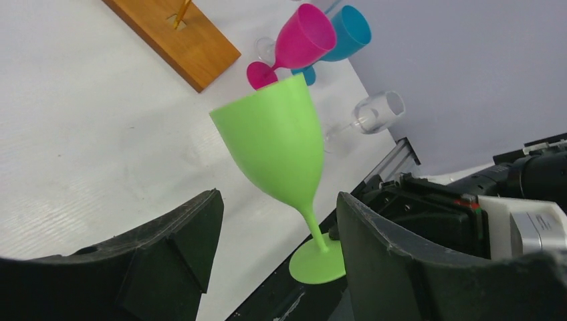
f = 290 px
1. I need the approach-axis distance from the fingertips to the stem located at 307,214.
Estimated 0.050 m.
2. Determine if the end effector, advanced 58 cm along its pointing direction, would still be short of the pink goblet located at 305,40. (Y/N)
N
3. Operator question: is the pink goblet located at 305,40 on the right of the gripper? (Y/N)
Y
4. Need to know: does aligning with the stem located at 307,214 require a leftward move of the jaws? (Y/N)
N
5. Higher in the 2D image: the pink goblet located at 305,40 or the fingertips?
The pink goblet located at 305,40 is higher in the 2D image.
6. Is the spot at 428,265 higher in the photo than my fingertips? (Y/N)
N.
